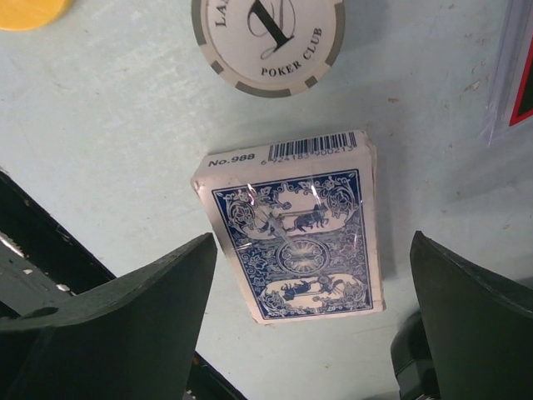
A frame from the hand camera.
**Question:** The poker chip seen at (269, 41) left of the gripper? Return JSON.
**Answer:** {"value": true}

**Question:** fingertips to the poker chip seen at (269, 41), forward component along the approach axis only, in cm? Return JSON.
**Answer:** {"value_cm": 1.2}

